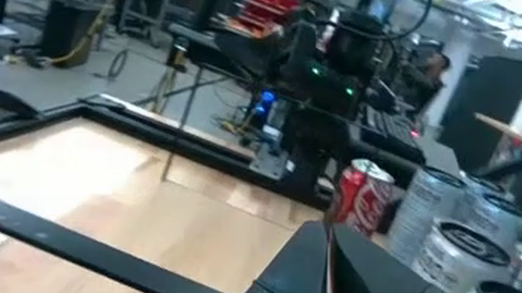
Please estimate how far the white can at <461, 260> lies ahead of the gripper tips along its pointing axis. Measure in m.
Approx. 0.179 m
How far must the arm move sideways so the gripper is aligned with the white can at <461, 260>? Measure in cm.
10.5 cm to the right
